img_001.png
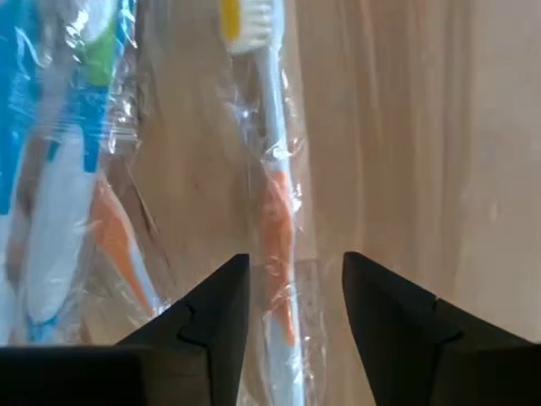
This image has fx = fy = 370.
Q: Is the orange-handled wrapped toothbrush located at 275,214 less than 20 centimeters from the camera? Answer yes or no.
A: yes
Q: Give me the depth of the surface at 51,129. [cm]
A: 9.8
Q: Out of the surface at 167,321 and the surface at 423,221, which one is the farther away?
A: surface at 423,221
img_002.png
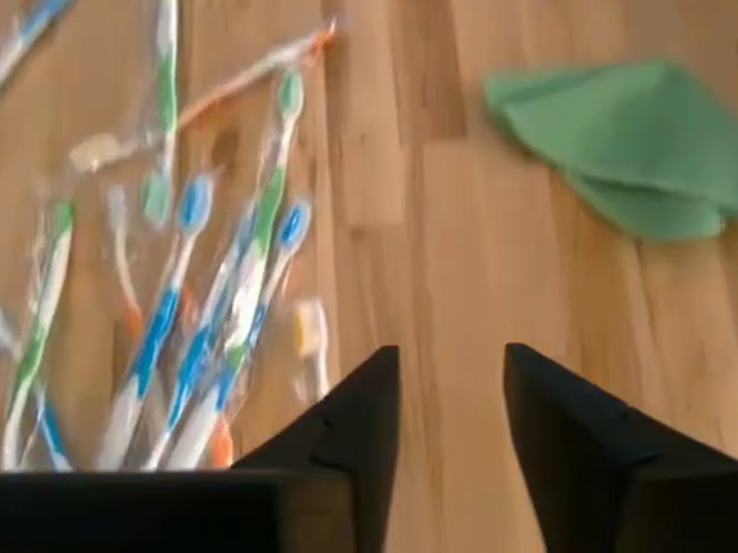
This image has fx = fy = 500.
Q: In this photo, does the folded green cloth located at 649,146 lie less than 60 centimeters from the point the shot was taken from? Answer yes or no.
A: yes
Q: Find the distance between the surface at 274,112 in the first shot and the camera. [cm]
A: 11.1
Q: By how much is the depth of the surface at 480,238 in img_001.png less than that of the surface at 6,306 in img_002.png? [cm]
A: 17.5
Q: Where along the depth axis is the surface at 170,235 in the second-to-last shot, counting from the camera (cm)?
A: 12.1
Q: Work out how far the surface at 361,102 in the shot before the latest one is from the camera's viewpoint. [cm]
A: 11.2
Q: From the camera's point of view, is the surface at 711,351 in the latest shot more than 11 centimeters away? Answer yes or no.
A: yes
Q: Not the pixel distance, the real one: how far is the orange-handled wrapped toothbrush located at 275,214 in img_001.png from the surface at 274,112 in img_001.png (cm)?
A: 3.3
